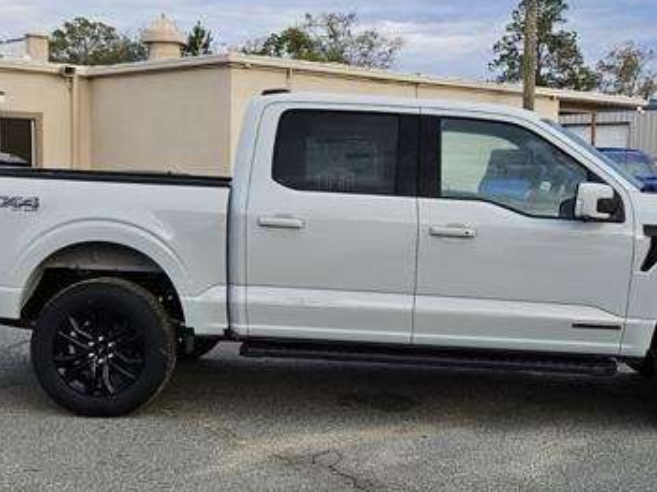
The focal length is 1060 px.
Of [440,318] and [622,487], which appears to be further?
[440,318]

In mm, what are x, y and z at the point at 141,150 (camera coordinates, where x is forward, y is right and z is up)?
(21648, -3769, 1924)

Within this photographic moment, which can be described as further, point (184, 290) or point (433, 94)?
point (433, 94)

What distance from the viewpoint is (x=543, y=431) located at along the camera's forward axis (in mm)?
6148

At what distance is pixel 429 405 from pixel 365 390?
0.57 meters

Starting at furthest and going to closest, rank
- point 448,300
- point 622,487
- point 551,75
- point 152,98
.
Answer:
1. point 551,75
2. point 152,98
3. point 448,300
4. point 622,487

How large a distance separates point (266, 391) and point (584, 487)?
8.72 feet

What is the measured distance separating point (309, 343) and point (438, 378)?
64.8 inches

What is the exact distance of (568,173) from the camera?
6032 mm

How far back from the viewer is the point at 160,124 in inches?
828

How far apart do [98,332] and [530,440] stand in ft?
8.60

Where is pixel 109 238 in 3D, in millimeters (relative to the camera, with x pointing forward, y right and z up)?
(6243, -1272, 42)

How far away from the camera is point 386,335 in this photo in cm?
613

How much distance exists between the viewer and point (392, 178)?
616 centimetres

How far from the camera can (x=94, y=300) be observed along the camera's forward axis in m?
6.29

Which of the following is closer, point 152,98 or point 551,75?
point 152,98

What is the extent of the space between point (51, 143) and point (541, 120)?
1764 cm

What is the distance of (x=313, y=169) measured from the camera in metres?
6.24

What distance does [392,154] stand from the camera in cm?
619

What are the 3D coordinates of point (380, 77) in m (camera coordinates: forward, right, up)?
(21.70, 1.08, 3.45)

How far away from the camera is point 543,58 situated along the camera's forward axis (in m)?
63.2

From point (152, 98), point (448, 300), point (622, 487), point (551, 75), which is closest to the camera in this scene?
point (622, 487)

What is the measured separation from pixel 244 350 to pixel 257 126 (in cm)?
133
